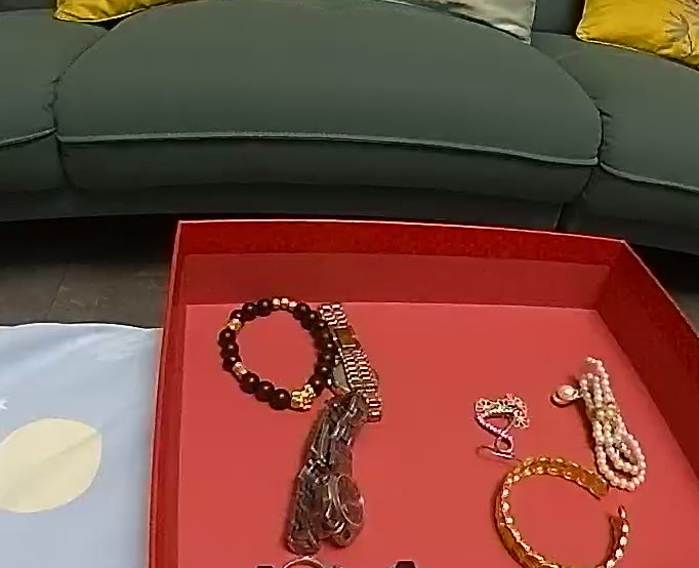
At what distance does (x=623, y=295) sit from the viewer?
0.331 m

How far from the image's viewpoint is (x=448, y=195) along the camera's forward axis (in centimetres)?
85.1

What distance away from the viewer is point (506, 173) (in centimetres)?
80.8

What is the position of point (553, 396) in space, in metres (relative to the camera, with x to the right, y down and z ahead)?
(0.098, 0.051, 0.290)

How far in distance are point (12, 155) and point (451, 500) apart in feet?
2.331

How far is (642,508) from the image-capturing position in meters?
0.241

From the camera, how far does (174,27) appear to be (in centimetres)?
83.0

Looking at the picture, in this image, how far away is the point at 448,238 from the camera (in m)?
0.317

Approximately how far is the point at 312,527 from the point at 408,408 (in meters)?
0.081

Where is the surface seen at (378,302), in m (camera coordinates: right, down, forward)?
(0.015, 0.010, 0.332)

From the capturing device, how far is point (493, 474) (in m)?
0.249

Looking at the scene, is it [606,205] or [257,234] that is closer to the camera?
[257,234]

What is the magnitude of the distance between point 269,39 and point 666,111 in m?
0.574

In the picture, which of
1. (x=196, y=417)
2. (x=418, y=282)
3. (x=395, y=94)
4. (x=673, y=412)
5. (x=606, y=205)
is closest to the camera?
(x=196, y=417)

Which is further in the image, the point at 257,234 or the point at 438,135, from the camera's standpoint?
the point at 438,135

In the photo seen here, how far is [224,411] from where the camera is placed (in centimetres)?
26.0

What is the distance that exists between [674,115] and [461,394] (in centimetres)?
77.7

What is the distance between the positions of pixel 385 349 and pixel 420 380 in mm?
25

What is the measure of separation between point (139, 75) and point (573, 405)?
2.140 feet

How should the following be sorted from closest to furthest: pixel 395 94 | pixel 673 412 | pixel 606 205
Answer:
pixel 673 412
pixel 395 94
pixel 606 205

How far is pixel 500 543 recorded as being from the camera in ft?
0.725

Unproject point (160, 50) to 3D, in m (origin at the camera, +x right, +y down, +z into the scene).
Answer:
(-0.238, -0.313, 0.766)

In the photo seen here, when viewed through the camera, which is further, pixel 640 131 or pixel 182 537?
pixel 640 131
